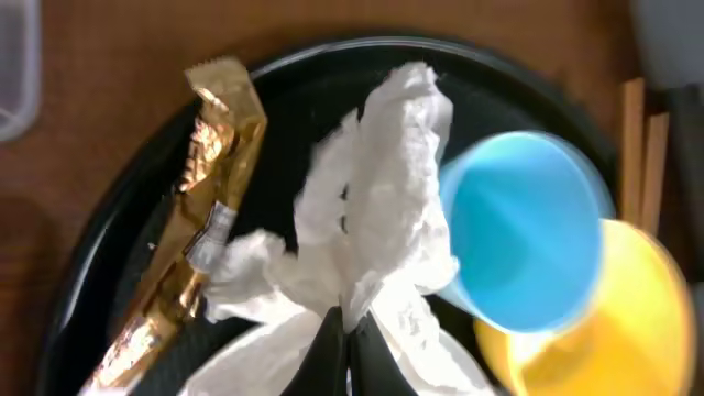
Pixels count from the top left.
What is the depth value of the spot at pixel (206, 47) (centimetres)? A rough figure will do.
20 centimetres
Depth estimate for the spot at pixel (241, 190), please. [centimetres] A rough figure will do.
16 centimetres
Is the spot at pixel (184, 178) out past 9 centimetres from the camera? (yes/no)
yes
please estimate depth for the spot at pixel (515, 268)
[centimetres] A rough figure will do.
17 centimetres
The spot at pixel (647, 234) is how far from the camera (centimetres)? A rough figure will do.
24 centimetres
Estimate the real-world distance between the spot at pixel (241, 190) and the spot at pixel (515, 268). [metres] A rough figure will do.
0.13 metres
